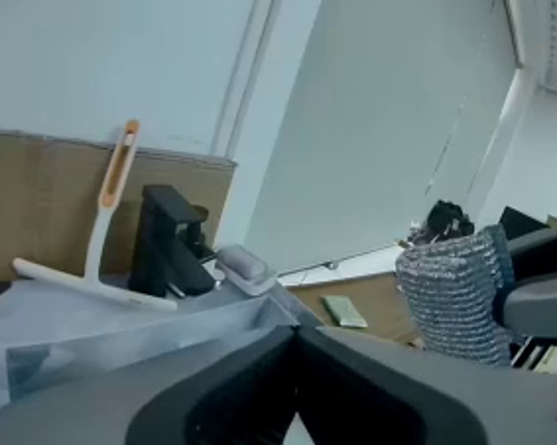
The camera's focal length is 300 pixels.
**The surface at column 374, row 93 — depth?**
1.11 metres

**What's the camera depth reading for the scrubber at column 103, row 211?**
0.37 metres

**the surface at column 376, row 146 or the surface at column 359, row 245 nearer to camera**
the surface at column 376, row 146

**Please determine whether the surface at column 63, row 306 is closer to the camera than the surface at column 193, row 81. True or false?**
true

**Let me know the depth of the surface at column 489, row 127.**
2.75 metres

**Is the gap between the camera and the surface at column 510, row 77 smaller than 5.6 metres? True or false?**
true

**Estimate the distance that separates the surface at column 63, row 306 and the scrubber at column 103, row 211.**
0.14 metres

**Q: distance between the surface at column 376, row 146 and the surface at column 374, row 93?**
0.28 metres

